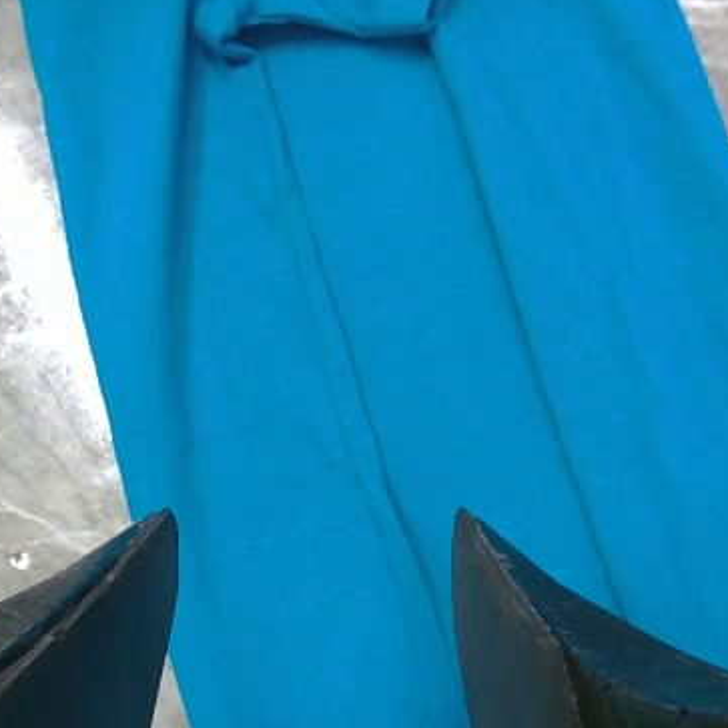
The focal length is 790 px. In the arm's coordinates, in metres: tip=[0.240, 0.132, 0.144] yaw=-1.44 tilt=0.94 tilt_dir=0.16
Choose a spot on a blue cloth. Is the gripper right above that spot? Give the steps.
Blue cloth: at (424, 255)
Going straight down, the gripper lands at: (346, 512)
Error right in the picture ≈ 0.028 m
Error up in the picture ≈ 0.093 m
Picture right, in the arm's axes = (cos(yaw), sin(yaw)) = (cos(-1.44), sin(-1.44)) = (0.130, -0.991)
Picture up, in the arm's axes = (-sin(yaw), cos(yaw)) = (0.991, 0.130)
Move = error right × picture right + error up × picture up = 0.028 × (0.130, -0.991) + 0.093 × (0.991, 0.130) = (0.096, -0.016) m
New position = tip + move = (0.240, 0.132) + (0.096, -0.016) = (0.336, 0.116) m
Length of the move = √(0.096² + (-0.016)²) = 0.097 m
Lined up (within 0.02 m)? 0.097 ≥ 0.02, so no
